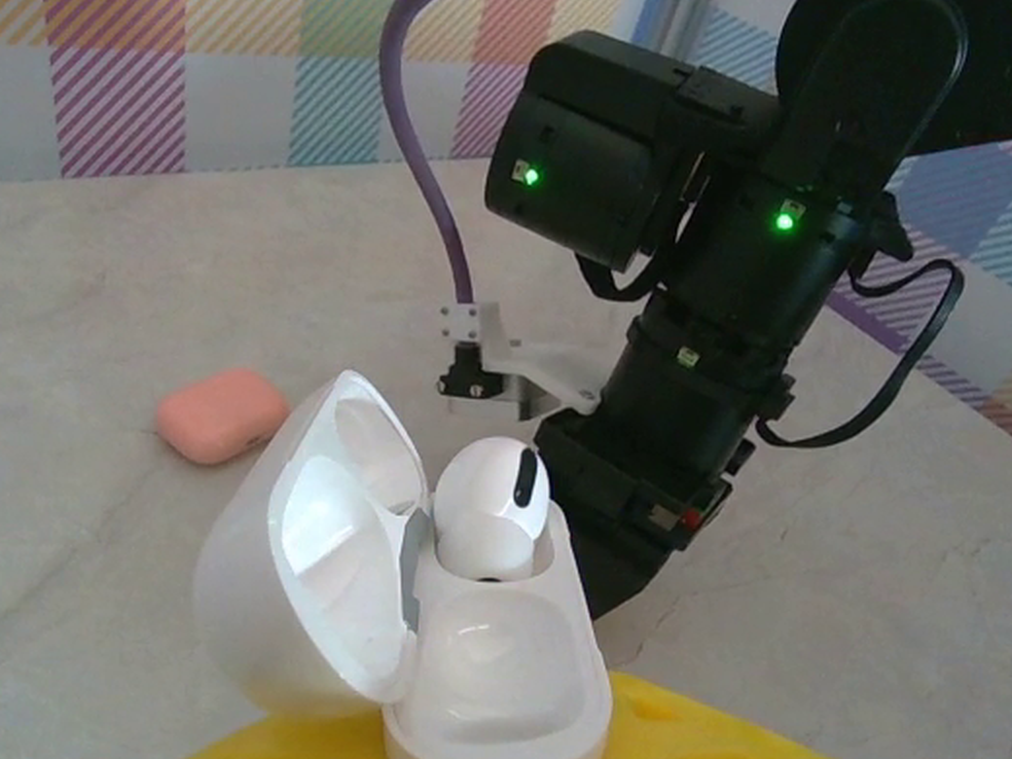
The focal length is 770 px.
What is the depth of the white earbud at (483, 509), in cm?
10.2
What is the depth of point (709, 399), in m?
0.272
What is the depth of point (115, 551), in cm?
31.7
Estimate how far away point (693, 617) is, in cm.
37.7
